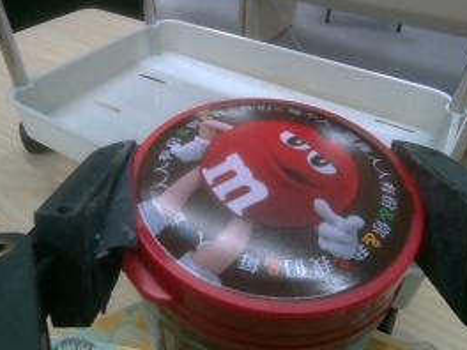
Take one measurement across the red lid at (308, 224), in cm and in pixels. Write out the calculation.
True size ≈ 5.6 cm
Edges: (137, 211), (419, 234)
Apparent size = √((419 - 137)² + (234 - 211)²) = 283 px
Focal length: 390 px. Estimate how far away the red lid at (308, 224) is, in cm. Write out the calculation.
Distance = focal length · true size / apparent size = 390 · 5.6 / 283 = 7.7 cm
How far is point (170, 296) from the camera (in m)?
0.068
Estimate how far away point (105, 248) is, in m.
0.070
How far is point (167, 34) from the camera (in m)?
0.436
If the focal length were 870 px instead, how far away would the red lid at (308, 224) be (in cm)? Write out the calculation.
Distance = focal length · true size / apparent size = 870 · 5.6 / 283 = 17.2 cm
